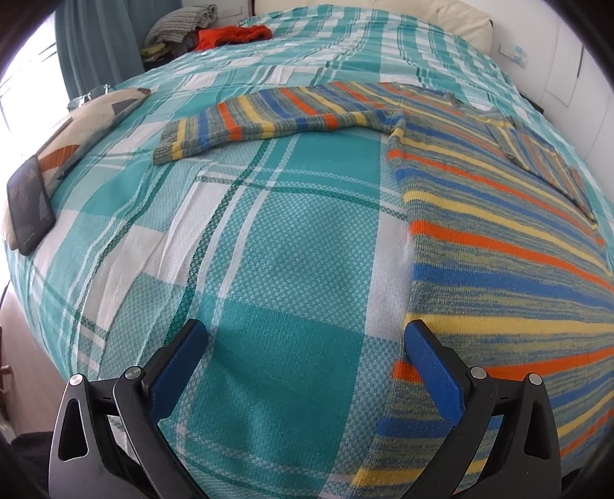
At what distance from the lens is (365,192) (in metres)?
0.150

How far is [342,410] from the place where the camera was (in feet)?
0.276

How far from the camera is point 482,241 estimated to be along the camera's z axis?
0.123 m

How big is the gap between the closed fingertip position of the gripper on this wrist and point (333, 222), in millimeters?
56

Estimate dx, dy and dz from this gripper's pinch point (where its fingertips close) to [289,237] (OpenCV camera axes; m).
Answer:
(-0.008, -0.044, 0.000)

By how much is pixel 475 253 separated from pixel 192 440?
0.618ft

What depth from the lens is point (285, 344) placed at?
10.0 cm

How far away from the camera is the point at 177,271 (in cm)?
12.1

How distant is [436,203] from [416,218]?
0.026m

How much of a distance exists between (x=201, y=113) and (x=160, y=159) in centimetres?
10.3

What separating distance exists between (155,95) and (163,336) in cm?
46.8

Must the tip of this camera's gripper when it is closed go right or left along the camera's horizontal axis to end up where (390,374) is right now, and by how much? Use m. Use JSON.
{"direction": "right", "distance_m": 0.039}

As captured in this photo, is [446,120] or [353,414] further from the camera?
[446,120]

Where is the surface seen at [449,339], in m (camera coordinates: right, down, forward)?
(0.071, 0.041, 0.093)

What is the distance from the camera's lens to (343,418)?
0.082 meters

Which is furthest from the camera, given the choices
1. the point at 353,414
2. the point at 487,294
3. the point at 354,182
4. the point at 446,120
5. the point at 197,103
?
the point at 197,103

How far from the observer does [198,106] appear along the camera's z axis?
0.811ft

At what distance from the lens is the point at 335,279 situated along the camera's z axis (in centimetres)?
11.7

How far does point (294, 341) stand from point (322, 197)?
89mm

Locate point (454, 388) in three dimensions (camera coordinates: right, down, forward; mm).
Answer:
(49, 43, 55)

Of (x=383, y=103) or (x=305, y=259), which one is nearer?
(x=305, y=259)

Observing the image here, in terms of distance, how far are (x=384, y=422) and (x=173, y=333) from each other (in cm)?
10.8

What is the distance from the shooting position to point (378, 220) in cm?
13.6

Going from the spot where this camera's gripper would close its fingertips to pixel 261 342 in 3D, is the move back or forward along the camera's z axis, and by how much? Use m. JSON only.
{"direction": "back", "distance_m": 0.029}

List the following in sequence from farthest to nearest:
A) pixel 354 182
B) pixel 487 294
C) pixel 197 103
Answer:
pixel 197 103 > pixel 354 182 > pixel 487 294

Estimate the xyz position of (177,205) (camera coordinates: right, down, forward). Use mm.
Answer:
(-91, -35, 151)
